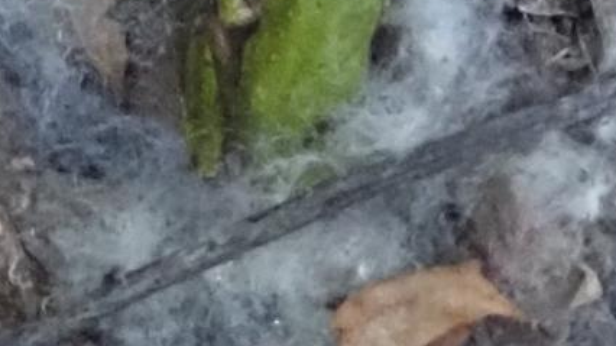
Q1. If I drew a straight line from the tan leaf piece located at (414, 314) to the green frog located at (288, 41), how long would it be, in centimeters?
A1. 3.3

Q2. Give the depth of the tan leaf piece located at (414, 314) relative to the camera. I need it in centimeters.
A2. 20.9

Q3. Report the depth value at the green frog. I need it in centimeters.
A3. 21.5

